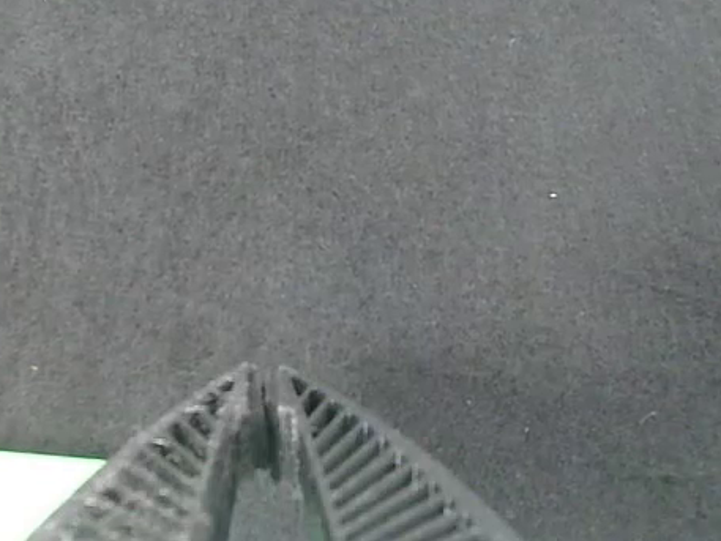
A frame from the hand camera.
Distance (point (682,298), point (401,248)) (centimetres):
7.2
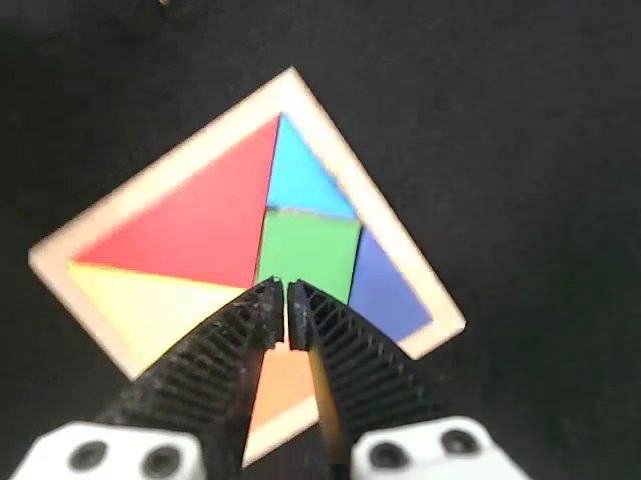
Distance (point (521,230), point (225,105)) (centimetres):
12.6
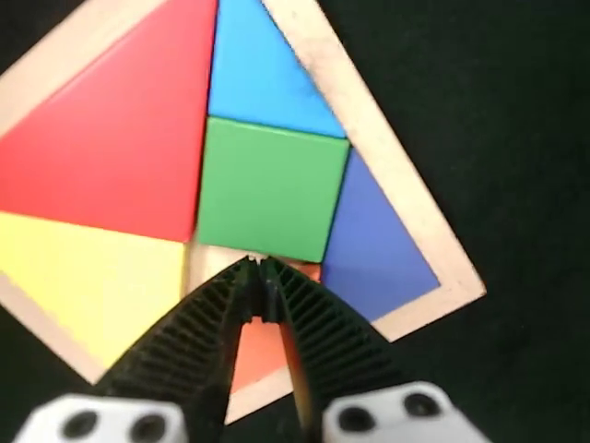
Distance (point (218,220), point (537,255)) (centimetres):
9.5
